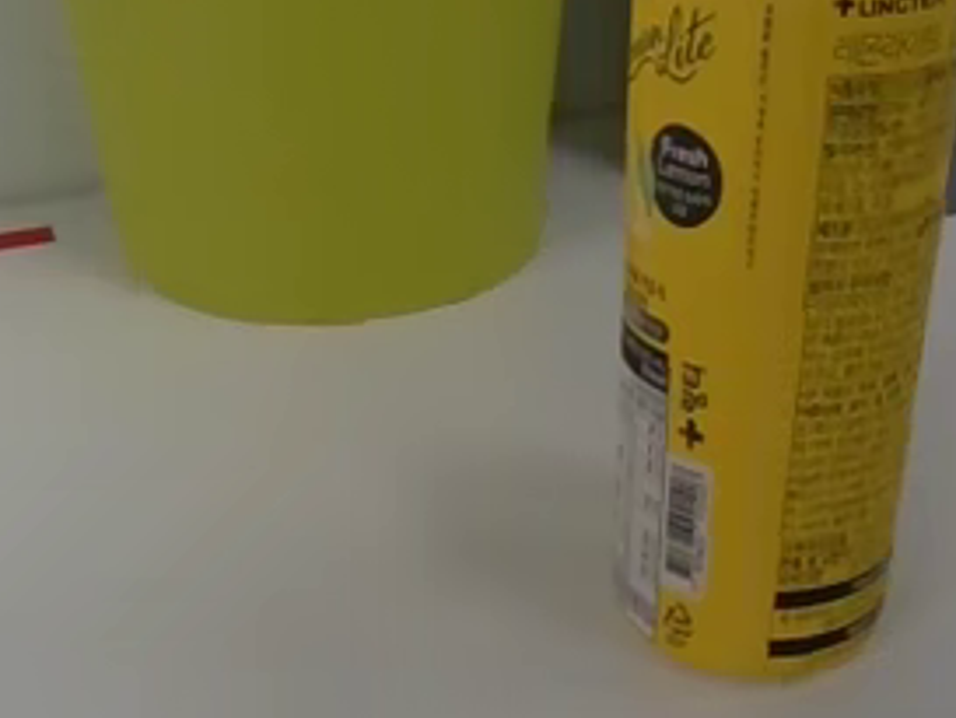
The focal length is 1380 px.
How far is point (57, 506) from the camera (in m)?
0.372
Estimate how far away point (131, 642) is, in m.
0.322
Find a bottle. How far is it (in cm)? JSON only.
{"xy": [803, 15], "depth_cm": 23.3}
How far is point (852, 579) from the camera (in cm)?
29.8
